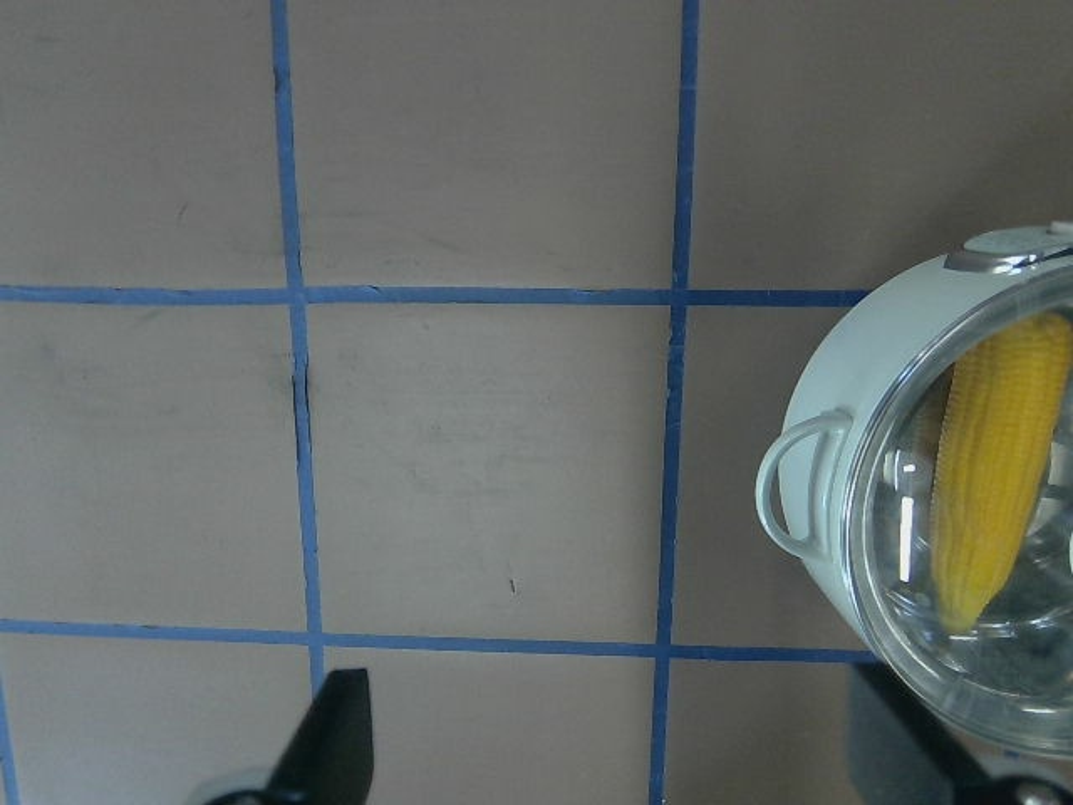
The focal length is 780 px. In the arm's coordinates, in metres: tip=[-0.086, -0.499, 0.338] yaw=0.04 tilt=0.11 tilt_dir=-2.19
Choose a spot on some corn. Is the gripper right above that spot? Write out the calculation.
Corn: pixel (1003, 403)
Spot straight below the gripper: (597, 391)
Offset right in the picture: about 0.204 m
Offset up in the picture: about 0.011 m
Picture right, in the arm's axes = (cos(yaw), sin(yaw)) = (cos(0.04), sin(0.04)) = (0.999, 0.040)
Picture up, in the arm's axes = (-sin(yaw), cos(yaw)) = (-0.040, 0.999)
Move = offset right * picture right + offset up * picture up = 0.204 * (0.999, 0.040) + 0.011 * (-0.040, 0.999) = (0.203, 0.019) m
Goal = tip + move = (-0.086, -0.499) + (0.203, 0.019) = (0.117, -0.480) m
Length of the move = sqrt(0.203^2 + 0.019^2) = 0.204 m
Lined up (within 0.02 m)? 0.204 >= 0.02, so no
